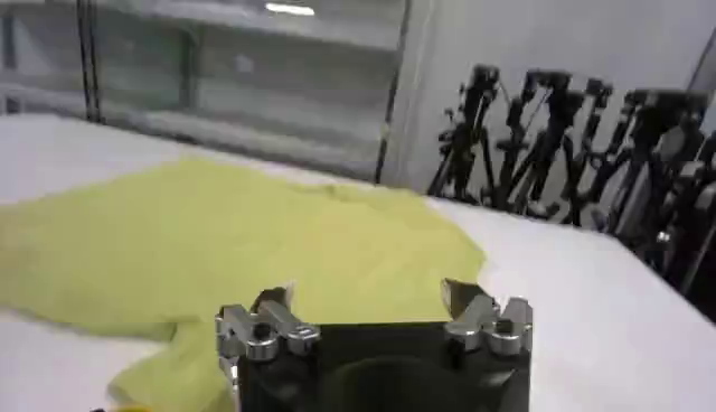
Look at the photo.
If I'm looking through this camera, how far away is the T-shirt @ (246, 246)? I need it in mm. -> That's 402 millimetres.
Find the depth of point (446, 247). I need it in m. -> It's about 0.472 metres away.
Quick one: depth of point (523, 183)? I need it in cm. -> It's roughly 123.9 centimetres from the lens.
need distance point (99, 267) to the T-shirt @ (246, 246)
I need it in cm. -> That's roughly 13.3 centimetres.
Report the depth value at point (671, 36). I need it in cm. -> It's 137.0 centimetres away.
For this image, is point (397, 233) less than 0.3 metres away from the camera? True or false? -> false
